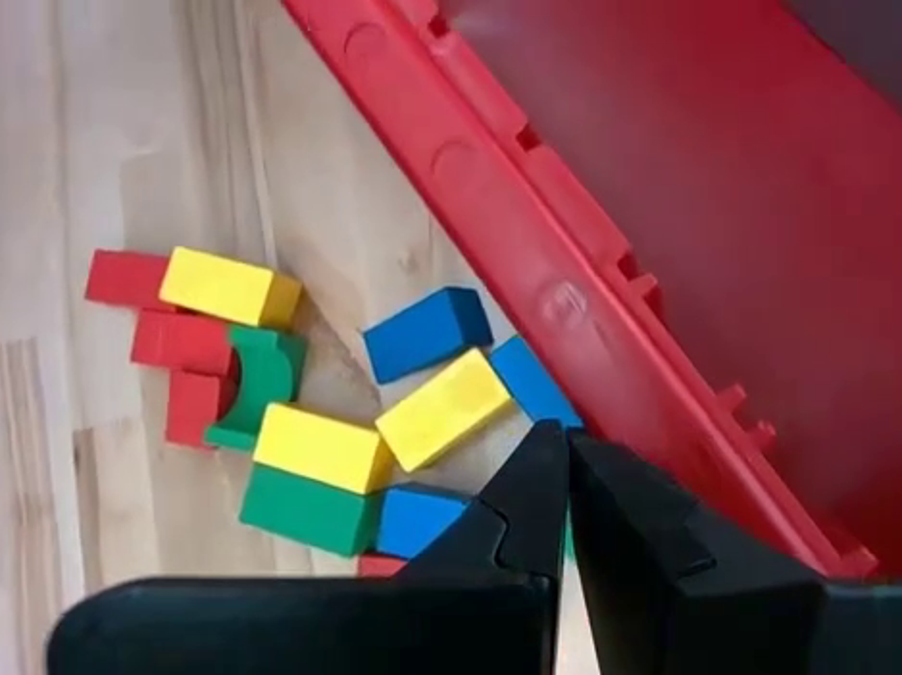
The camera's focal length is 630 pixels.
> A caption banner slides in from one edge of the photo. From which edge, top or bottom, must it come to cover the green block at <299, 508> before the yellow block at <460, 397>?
bottom
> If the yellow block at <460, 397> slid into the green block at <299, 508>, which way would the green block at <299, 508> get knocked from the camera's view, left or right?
left
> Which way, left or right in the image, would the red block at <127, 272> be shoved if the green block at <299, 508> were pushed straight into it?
left
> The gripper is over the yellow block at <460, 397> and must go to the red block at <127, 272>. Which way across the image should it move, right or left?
left
